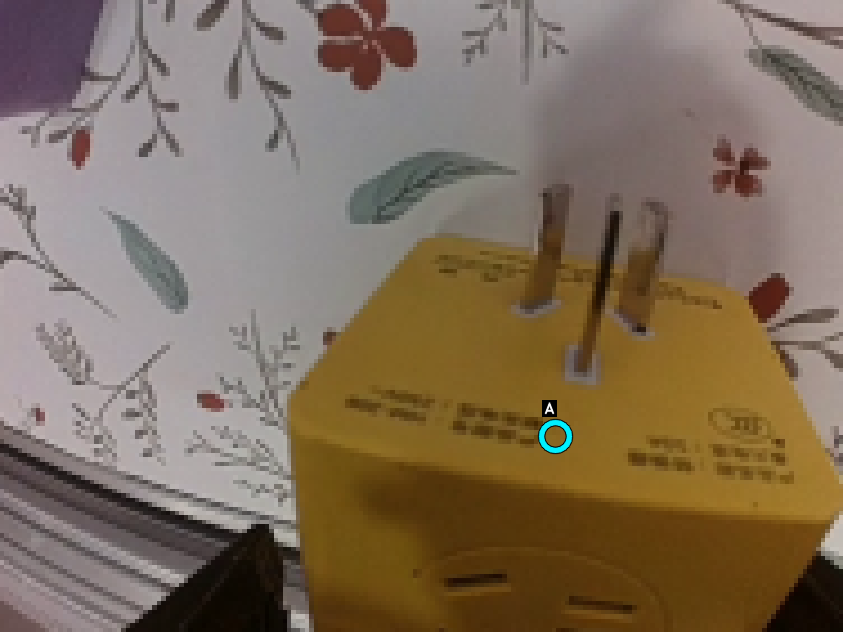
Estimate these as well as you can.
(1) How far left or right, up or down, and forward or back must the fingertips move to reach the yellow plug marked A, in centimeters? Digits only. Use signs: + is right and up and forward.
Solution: 0.4, 4.7, -1.9
